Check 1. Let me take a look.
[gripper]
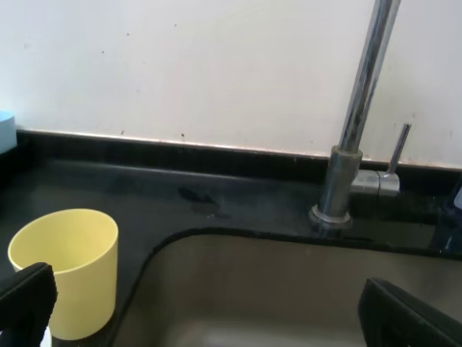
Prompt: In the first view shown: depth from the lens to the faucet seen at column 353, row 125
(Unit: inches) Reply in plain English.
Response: The faucet seen at column 353, row 125 lies at roughly 15 inches from the camera.

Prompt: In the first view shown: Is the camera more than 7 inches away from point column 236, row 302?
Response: Yep

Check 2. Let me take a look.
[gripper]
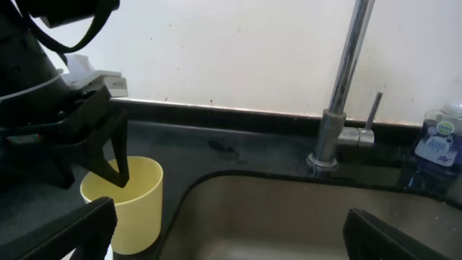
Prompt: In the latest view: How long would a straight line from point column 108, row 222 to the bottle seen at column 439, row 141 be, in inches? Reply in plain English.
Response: The Euclidean distance from point column 108, row 222 to the bottle seen at column 439, row 141 measures 20 inches.

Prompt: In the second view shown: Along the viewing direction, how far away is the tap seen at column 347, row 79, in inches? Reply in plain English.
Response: The distance between the lens and the tap seen at column 347, row 79 is 14 inches.

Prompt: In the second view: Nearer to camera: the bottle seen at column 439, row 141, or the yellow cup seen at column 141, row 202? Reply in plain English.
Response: Comparing the bottle seen at column 439, row 141 and the yellow cup seen at column 141, row 202, the smaller distance from the camera belongs to the yellow cup.

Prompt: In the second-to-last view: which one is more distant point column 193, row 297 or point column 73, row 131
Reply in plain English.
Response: Of point column 193, row 297 and point column 73, row 131, the more distant from the viewpoint is point column 73, row 131.

